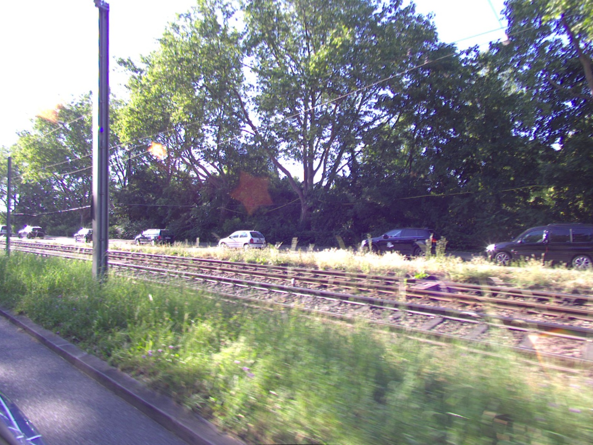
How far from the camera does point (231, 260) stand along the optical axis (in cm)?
1531

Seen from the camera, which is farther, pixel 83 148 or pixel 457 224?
pixel 83 148

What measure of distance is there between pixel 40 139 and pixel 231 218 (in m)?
29.7

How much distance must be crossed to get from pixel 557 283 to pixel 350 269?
5.46 meters

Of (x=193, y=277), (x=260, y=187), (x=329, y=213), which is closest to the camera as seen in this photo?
(x=193, y=277)

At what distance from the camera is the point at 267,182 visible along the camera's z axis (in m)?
34.3

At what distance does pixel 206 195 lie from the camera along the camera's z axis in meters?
33.0

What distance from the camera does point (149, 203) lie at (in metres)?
42.0

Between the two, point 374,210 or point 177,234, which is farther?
point 177,234

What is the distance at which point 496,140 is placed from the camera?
22721mm

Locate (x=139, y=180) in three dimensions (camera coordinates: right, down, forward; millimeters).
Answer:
(-18422, -4755, 43566)

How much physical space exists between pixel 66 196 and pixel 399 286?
61038 mm

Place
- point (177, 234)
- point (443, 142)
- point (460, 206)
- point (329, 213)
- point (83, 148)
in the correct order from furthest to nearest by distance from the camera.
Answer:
point (83, 148) → point (177, 234) → point (329, 213) → point (443, 142) → point (460, 206)

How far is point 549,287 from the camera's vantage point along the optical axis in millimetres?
8502

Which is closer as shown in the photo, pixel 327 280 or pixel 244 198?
pixel 327 280

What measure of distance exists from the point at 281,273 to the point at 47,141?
50.1 metres

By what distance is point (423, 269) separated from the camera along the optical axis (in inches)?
415

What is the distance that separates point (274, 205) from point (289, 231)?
4.29 meters

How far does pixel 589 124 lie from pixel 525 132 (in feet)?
10.4

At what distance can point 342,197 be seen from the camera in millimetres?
25058

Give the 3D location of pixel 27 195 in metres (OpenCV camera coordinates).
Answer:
(-48.23, -4.66, 66.30)

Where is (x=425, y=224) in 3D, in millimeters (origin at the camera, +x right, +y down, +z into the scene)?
(8380, 111, 23989)

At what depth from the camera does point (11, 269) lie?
28.9ft
